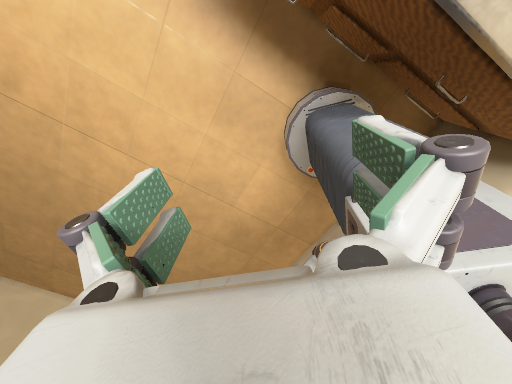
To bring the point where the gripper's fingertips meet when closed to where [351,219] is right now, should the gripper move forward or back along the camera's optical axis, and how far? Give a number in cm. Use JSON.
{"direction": "forward", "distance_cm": 48.4}

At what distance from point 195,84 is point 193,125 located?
28.7cm

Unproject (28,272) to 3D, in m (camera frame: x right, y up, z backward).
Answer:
(-2.894, -1.024, -2.622)

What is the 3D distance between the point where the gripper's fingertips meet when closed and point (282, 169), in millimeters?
1649

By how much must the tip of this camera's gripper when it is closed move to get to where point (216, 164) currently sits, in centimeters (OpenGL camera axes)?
(-33.7, 22.8, -162.1)

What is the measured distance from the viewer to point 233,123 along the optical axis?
61.71 inches

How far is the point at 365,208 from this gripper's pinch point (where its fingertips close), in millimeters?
63

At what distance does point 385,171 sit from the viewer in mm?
83

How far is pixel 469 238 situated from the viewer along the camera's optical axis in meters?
0.421

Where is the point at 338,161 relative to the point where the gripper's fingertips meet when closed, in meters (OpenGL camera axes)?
(0.293, 0.103, -0.607)

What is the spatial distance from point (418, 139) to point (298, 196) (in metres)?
1.847

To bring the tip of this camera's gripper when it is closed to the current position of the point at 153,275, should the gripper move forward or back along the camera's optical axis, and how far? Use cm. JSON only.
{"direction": "back", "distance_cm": 2.1}

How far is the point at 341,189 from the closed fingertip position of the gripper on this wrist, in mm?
686

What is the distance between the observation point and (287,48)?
51.67 inches

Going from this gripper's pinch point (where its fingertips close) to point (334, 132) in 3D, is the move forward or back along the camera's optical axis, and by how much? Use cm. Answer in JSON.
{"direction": "forward", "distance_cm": 73.6}

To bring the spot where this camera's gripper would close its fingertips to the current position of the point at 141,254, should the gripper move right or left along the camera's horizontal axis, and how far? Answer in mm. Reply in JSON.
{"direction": "left", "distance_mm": 62}

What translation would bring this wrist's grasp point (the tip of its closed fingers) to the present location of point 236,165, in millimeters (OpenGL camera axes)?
(-167, 219, -1619)

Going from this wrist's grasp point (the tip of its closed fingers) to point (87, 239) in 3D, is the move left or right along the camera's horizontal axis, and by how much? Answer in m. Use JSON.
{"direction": "left", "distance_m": 0.061}

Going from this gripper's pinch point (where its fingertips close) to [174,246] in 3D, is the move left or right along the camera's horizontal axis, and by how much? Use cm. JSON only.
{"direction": "left", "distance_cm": 5.2}

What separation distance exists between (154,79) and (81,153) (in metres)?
0.946
